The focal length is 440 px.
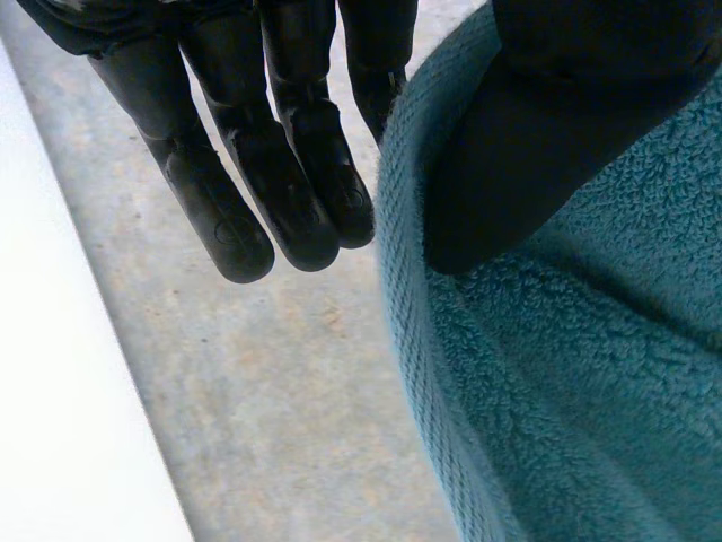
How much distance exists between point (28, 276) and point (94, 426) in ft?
0.745

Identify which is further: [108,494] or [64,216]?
[64,216]

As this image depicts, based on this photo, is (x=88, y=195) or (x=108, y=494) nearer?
(x=108, y=494)

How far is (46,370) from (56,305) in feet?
0.356

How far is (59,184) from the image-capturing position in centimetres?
75.1

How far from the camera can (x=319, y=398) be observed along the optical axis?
2.223 ft

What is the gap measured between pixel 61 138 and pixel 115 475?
58.1cm

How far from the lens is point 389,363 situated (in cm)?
68.7

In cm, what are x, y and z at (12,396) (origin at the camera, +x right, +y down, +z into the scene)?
(-40.0, 14.0, 50.3)

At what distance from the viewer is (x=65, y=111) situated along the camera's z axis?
2.565ft

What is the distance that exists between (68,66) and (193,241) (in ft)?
1.378

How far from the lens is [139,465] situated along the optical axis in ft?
1.966

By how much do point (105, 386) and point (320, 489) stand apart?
0.343 metres

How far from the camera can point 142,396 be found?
0.680 meters

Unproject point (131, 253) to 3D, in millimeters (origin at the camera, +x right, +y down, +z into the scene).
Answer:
(-381, -35, 728)

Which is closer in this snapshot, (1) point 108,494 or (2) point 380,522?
(1) point 108,494

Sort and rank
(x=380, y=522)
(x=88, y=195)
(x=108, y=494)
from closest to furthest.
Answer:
(x=108, y=494), (x=380, y=522), (x=88, y=195)

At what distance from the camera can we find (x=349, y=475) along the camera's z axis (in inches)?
25.74

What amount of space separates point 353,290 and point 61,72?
667 mm

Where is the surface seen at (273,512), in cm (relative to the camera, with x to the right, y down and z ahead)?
(-13.0, 34.8, 64.5)

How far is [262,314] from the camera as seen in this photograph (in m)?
0.705

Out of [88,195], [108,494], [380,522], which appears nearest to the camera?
[108,494]

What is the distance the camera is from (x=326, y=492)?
0.649 m
